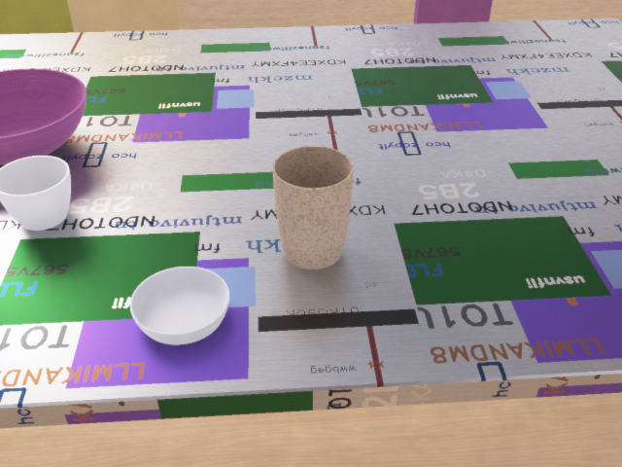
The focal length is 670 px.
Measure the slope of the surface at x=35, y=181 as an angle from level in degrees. 75 deg.
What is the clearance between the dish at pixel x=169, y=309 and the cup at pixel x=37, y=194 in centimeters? 15.1 centimeters.
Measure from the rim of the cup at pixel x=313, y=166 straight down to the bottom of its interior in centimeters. 9.9 centimeters.
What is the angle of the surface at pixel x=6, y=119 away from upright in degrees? 52 deg.
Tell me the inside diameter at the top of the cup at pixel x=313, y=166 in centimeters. 7.2 centimeters.
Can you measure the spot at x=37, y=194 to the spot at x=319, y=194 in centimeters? 29.3 centimeters.
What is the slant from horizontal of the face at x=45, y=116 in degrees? 38 deg.
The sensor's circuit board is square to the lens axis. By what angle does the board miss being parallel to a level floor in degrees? 52 deg.
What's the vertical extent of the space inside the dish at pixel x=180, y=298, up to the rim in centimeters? 1.6 centimeters.
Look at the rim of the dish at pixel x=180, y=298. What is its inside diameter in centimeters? 8.6 centimeters.
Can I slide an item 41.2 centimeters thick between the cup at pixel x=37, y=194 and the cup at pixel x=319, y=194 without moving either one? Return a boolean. False
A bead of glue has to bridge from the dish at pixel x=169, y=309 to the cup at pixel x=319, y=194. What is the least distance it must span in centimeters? 7.3 centimeters.
